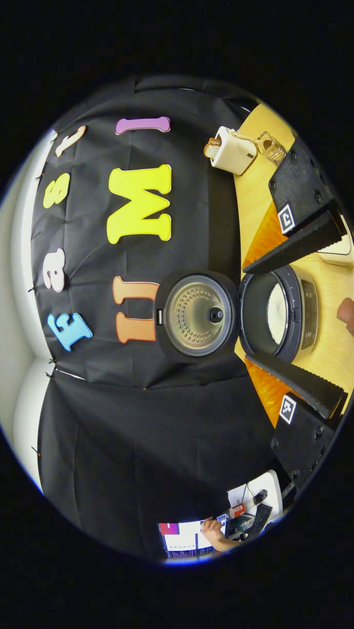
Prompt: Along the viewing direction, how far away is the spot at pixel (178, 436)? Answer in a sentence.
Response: Along the camera's viewing axis, the spot at pixel (178, 436) is 602 mm out.

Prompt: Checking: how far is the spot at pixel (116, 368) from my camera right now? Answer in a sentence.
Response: From the viewpoint of this photo, the spot at pixel (116, 368) is 767 mm away.

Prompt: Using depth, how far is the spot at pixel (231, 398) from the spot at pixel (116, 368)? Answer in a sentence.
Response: The estimated distance from the spot at pixel (116, 368) to the spot at pixel (231, 398) is 709 mm.

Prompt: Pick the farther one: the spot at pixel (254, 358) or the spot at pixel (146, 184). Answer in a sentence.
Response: Depth comparison of the spot at pixel (254, 358) and the spot at pixel (146, 184): the farther is the spot at pixel (146, 184).

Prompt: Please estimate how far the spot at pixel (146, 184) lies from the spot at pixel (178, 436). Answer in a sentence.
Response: Going straight from the spot at pixel (146, 184) to the spot at pixel (178, 436) covers 1078 mm.

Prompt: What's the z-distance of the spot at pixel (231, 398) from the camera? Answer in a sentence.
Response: From the viewpoint of this photo, the spot at pixel (231, 398) is 733 mm away.

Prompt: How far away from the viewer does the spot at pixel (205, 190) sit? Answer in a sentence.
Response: From the lens, the spot at pixel (205, 190) is about 494 mm away.

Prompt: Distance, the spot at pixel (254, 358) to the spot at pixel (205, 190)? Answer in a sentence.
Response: Between the spot at pixel (254, 358) and the spot at pixel (205, 190), the distance is 648 mm.

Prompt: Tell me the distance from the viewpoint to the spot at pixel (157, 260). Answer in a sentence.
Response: The spot at pixel (157, 260) appears at a camera distance of 598 mm.

